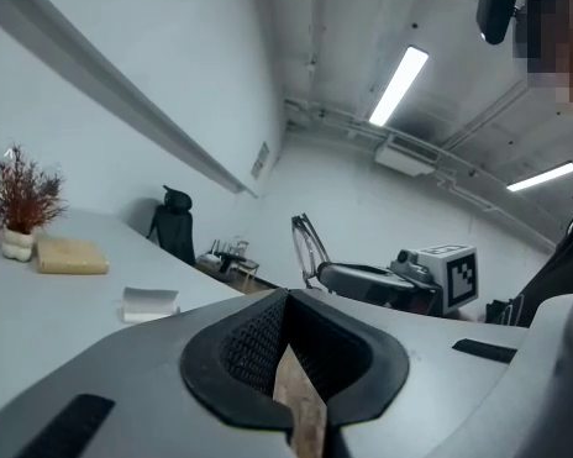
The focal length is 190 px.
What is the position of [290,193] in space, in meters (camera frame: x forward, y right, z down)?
(3.332, 0.080, -0.645)

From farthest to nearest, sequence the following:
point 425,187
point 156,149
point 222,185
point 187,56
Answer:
point 425,187 > point 222,185 > point 156,149 > point 187,56

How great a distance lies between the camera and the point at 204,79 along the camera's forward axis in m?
1.00

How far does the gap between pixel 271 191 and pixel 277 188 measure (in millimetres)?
133

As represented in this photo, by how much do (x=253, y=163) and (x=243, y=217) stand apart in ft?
3.31

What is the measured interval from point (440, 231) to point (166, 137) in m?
4.39

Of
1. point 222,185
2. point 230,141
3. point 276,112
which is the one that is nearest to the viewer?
point 230,141

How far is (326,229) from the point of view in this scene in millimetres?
3268

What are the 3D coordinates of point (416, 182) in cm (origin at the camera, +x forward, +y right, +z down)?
(312.3, 252.4, -83.6)

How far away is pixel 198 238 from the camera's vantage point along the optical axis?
215.2cm

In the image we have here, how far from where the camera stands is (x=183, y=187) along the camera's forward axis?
61.04 inches

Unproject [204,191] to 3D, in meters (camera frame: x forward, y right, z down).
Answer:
(1.900, -0.893, -0.386)

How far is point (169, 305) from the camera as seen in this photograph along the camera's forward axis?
51.1cm

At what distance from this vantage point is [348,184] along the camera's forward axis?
10.646 feet

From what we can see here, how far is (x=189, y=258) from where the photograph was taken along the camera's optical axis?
141.8 cm

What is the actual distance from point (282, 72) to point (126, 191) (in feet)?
7.83

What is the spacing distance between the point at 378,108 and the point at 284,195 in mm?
2076

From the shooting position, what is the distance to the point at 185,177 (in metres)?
1.53

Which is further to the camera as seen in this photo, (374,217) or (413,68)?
(374,217)

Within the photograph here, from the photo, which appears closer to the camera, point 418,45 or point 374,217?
point 418,45

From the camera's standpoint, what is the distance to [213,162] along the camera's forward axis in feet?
5.67

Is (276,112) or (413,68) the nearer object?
(413,68)

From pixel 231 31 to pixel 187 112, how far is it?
2.531 feet
